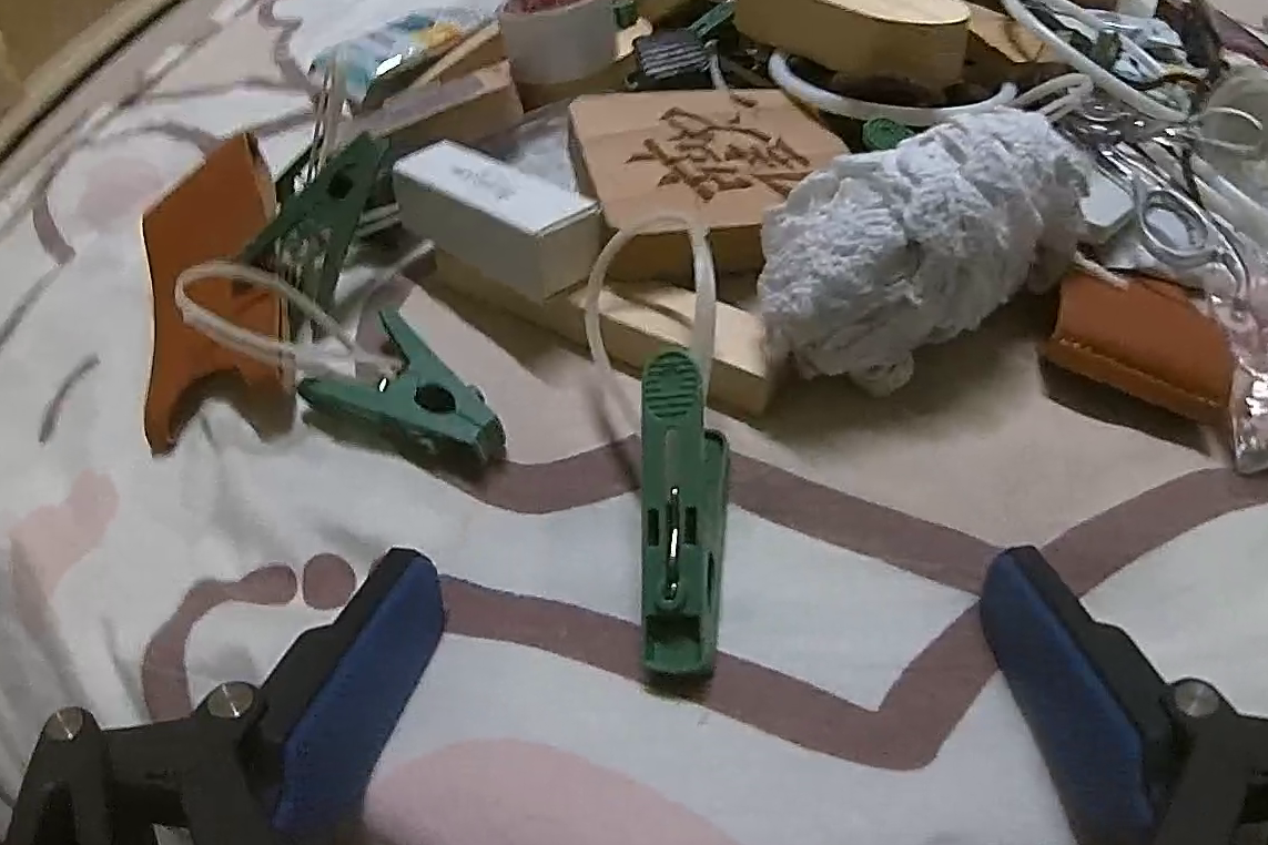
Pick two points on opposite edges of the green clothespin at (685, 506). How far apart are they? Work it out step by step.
Real size ~ 5.2 cm
Endpoints: (685, 353), (685, 676)
Size in pixels = 676 - 353 = 323 px
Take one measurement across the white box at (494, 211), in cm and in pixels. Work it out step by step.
Real size ~ 2.6 cm
Endpoints: (472, 266), (513, 167)
Size in pixels = sqrt((513 - 472)**2 + (266 - 167)**2) = 107 px
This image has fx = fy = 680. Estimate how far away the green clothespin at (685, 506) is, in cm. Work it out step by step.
Distance from the camera = focal length * real size / size in pixels = 680 * 5.2 / 323 = 10.9 cm
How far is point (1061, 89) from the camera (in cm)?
16.6
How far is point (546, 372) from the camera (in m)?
0.15
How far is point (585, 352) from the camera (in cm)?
15.3
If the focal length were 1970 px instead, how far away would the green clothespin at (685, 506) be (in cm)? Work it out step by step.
Distance from the camera = focal length * real size / size in pixels = 1970 * 5.2 / 323 = 31.7 cm
